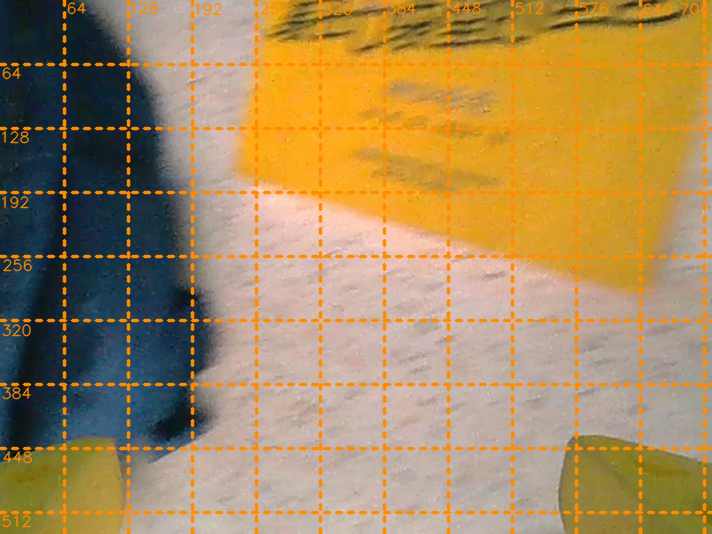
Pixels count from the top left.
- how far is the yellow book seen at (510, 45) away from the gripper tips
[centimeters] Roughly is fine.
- The fingertips are 13 centimeters from the yellow book seen at (510, 45).
